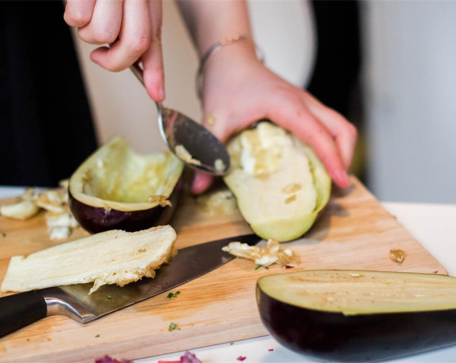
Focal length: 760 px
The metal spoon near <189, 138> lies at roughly 0.64 m from the camera.
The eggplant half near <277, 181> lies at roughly 0.63 m from the camera.
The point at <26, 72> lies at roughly 0.76 m from the camera.
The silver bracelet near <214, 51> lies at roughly 0.71 m from the camera.
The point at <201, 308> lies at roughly 0.51 m from the camera.
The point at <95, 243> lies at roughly 0.55 m from the camera.
